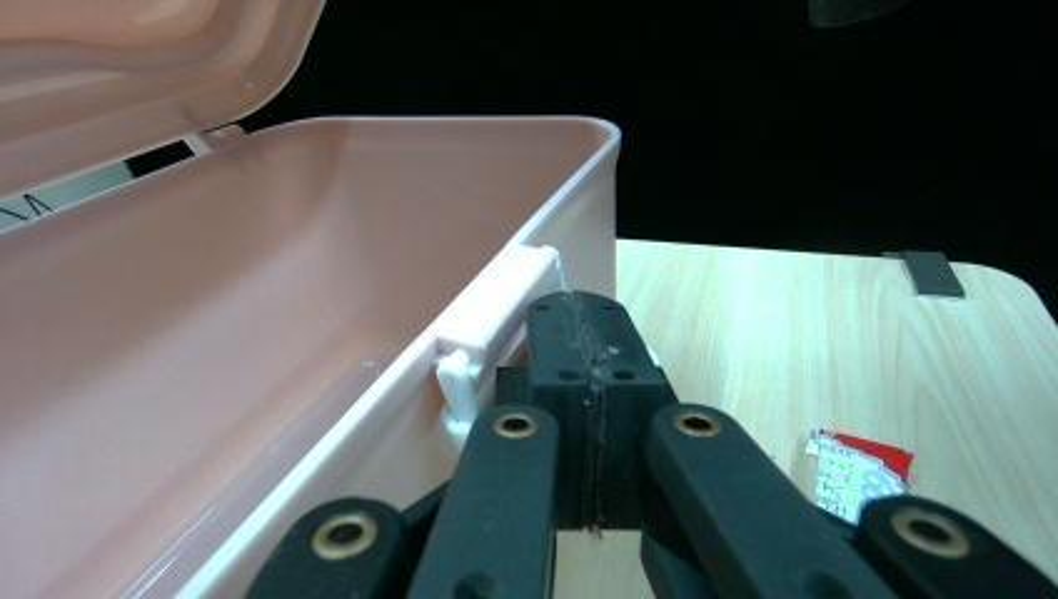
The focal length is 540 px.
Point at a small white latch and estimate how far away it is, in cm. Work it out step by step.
Location: (482, 318)
Opposite edges: (449, 309), (516, 353)
Size in pixels = √((516 - 449)² + (353 - 309)²) = 80 px
Actual size ≈ 1.3 cm
Depth = focal length · actual size / size in pixels = 540 · 1.3 / 80 = 8.8 cm
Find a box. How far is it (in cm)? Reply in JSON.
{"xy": [240, 303], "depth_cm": 23.9}
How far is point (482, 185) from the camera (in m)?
0.22
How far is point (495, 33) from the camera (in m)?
0.79
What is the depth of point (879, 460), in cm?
19.9
